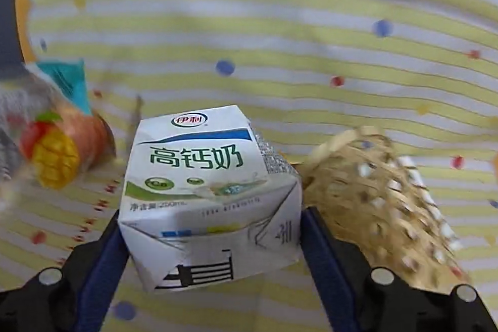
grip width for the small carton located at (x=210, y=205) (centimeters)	6.2
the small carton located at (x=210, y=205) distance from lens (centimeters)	9.8
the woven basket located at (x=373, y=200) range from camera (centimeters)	16.4
